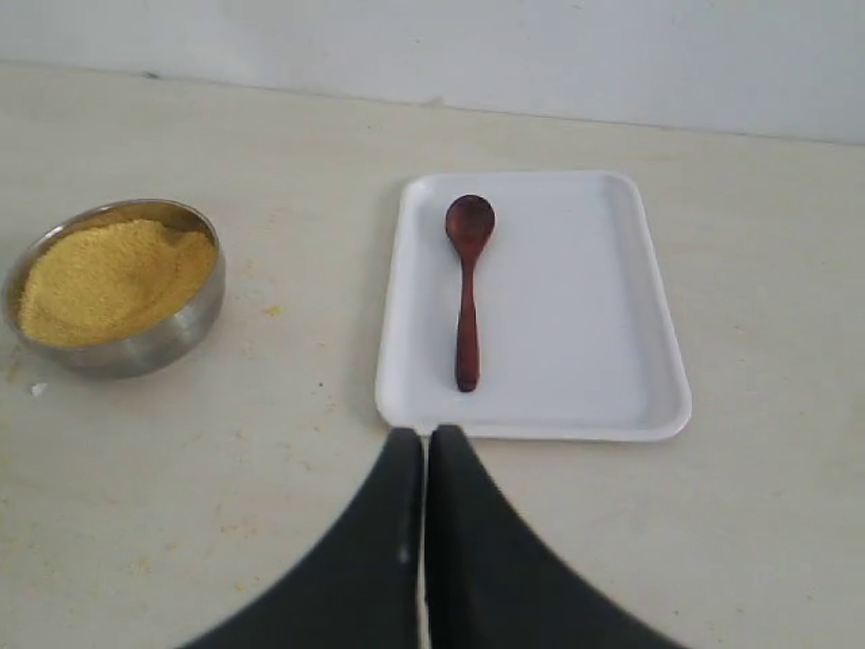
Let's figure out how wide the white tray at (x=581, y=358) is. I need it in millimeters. That'd be about 196 millimeters.
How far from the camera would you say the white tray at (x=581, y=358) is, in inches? Roughly 17.7 inches from the viewpoint.
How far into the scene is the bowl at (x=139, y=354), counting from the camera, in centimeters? 41.7 centimeters from the camera.
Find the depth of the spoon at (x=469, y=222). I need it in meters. Somewhere near 0.528 meters.
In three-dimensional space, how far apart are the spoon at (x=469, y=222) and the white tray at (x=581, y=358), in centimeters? Somewhere around 14.6 centimeters.
